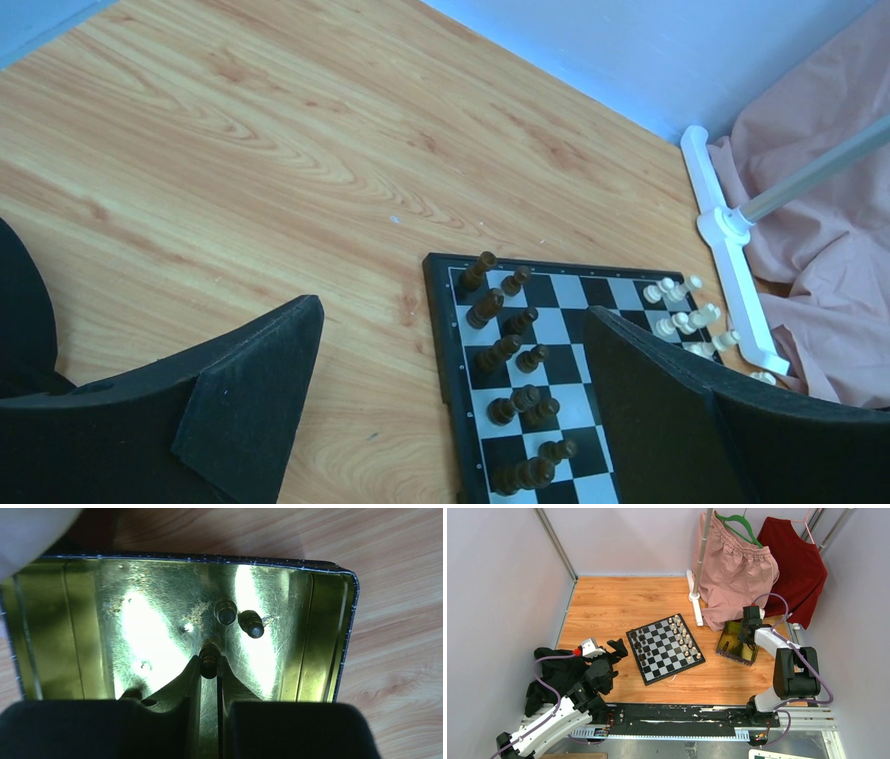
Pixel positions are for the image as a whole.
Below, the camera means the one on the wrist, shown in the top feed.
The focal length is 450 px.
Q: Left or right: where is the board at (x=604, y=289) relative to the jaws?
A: Right
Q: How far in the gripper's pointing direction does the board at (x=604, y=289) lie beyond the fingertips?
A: Approx. 16.0 centimeters
